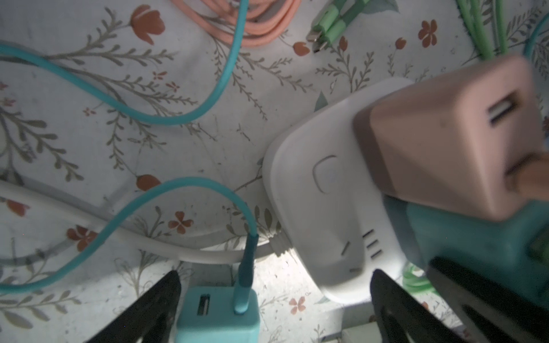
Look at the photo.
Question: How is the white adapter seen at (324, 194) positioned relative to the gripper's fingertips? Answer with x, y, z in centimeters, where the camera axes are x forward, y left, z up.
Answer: [-0.1, -2.5, 4.0]

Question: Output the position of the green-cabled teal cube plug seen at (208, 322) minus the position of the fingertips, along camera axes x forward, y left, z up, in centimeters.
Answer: [-0.3, 3.0, -1.6]

